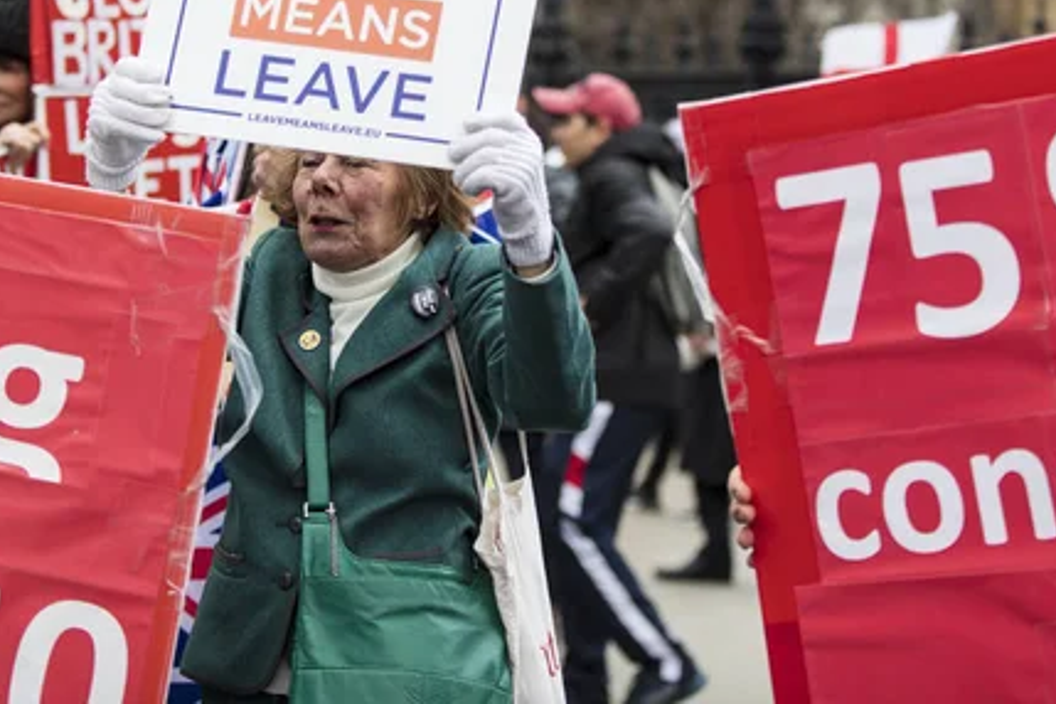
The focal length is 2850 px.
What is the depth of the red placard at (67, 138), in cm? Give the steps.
Endpoints: (38, 117), (206, 146)
True size ≈ 39.2 cm
Size in pixels = sqrt((206 - 38)^2 + (146 - 117)^2) = 170 px
Distance = focal length * true size / size in pixels = 2850 * 39.2 / 170 = 657.2 cm
